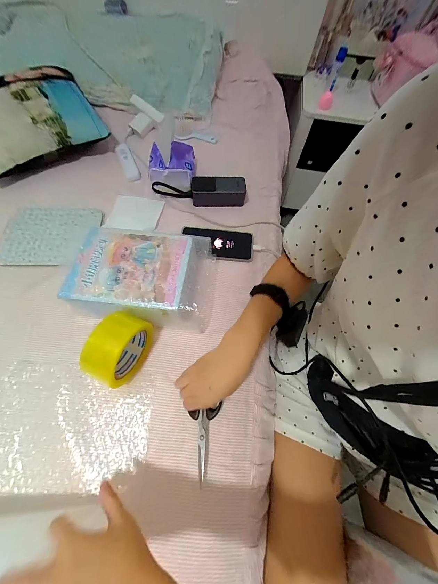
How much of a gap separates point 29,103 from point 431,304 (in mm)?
839

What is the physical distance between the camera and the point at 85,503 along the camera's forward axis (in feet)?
1.003

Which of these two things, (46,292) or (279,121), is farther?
(279,121)

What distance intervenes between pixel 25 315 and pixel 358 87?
1232mm

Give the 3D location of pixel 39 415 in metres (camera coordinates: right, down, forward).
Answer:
(-0.278, 0.191, 0.356)

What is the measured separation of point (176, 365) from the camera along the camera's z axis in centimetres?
41.0

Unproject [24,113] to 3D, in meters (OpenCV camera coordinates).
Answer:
(-0.452, -0.414, 0.535)

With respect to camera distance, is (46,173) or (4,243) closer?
(4,243)

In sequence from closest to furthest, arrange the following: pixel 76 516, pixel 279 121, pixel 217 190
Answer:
pixel 76 516 < pixel 217 190 < pixel 279 121

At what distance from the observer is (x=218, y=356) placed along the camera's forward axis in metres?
0.330

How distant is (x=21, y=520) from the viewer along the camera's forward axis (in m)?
0.287

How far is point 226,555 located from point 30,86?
1010 mm

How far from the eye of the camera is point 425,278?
0.593 ft

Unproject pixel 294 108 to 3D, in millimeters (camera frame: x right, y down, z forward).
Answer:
(267, -648, 811)

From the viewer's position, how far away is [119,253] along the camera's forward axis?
413 millimetres

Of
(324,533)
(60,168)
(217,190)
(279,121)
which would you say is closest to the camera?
(324,533)

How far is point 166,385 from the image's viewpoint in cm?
39.4

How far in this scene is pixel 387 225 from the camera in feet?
0.642

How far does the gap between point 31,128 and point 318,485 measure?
0.925 m

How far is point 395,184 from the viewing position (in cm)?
18.0

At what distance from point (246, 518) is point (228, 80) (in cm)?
108.5

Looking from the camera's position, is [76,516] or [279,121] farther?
[279,121]

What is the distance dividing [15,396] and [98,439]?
0.508ft
